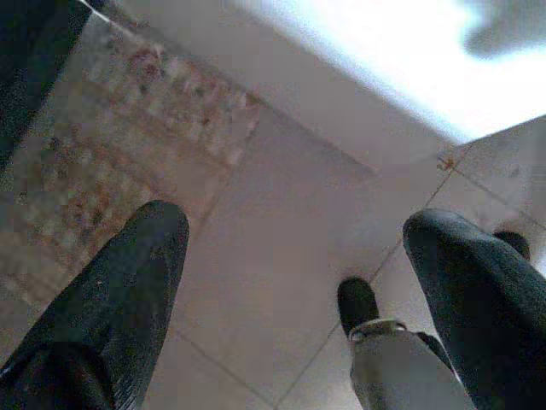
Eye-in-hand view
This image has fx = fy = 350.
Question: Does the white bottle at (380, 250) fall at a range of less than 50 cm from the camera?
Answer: I can't see the white bottle here.

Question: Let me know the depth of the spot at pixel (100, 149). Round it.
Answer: 71 cm

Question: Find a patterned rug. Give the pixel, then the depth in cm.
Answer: (94, 163), 71 cm

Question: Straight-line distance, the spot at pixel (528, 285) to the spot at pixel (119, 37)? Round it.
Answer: 81 cm

